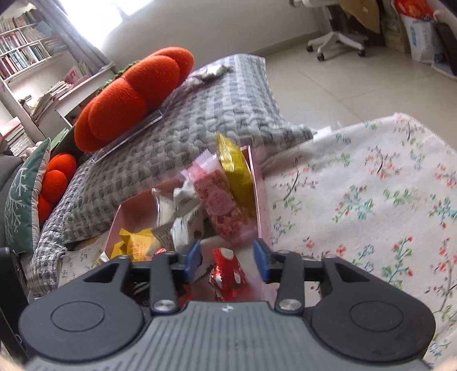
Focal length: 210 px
Operator: How wide should I open the fingers to get around the gold pack at pixel (235, 165) (m)? Reply in plain English.
Robot: About 0.023 meters across.
Operator: Estimate the actual length of the gold pack at pixel (235, 165). Measure in m. Reply in plain English.
Robot: Probably 0.096 meters.
Operator: Please tell me the depth of the pink pack at pixel (221, 205) as seen from the camera. Measure in m. Reply in plain English.
Robot: That's 0.218 meters.
Operator: how far apart the gold pack at pixel (235, 165) and the floral cloth at pixel (371, 199)
Measure in m. Reply in plain English.
Robot: About 0.151 meters, straight-line.
